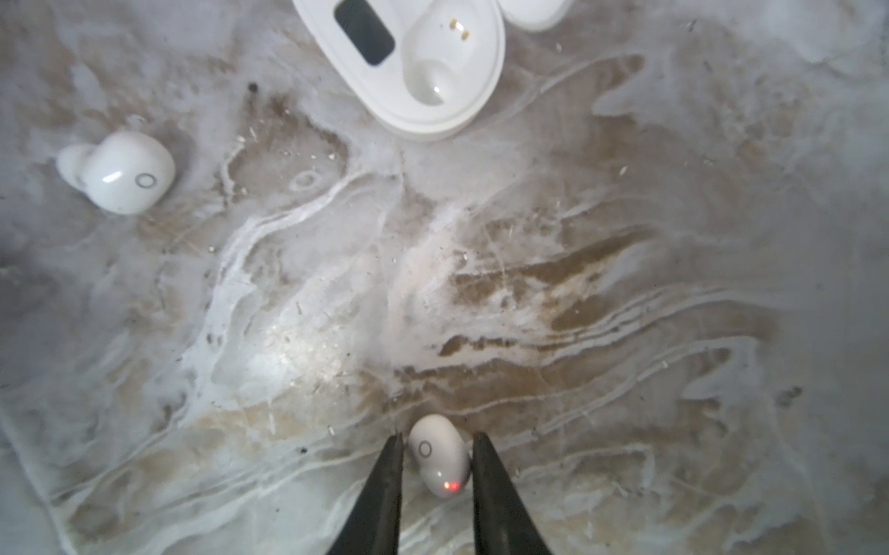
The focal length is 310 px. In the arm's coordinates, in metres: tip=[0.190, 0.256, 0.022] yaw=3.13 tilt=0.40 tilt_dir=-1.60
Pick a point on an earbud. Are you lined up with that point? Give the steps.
Earbud: at (122, 172)
Spot straight below the gripper: (433, 443)
Gap right in the image ≈ -0.079 m
Gap up in the image ≈ 0.076 m
Image right, in the arm's axes = (cos(yaw), sin(yaw)) = (cos(3.13), sin(3.13)) = (-1.000, 0.012)
Image up, in the arm's axes = (-sin(yaw), cos(yaw)) = (-0.012, -1.000)
Move = gap right * image right + gap up * image up = -0.079 * (-1.000, 0.012) + 0.076 * (-0.012, -1.000) = (0.078, -0.077) m
Goal = tip + move = (0.190, 0.256) + (0.078, -0.077) = (0.268, 0.179) m
Distance to move = sqrt(0.078^2 + (-0.077)^2) = 0.110 m
Lined up (within 0.02 m)? 0.110 >= 0.02, so no
